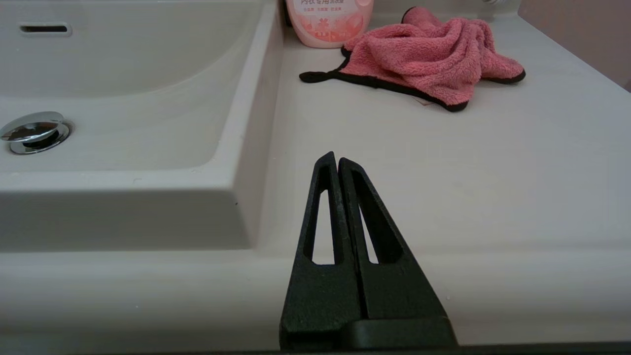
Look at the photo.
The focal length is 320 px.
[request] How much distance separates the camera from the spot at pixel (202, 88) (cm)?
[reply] 39.5 centimeters
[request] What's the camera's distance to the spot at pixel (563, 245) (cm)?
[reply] 19.8 centimeters
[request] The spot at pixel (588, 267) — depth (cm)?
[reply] 18.4 centimeters
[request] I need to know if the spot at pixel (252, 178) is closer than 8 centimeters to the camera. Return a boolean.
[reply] false
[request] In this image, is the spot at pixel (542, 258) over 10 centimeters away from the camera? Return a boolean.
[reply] true
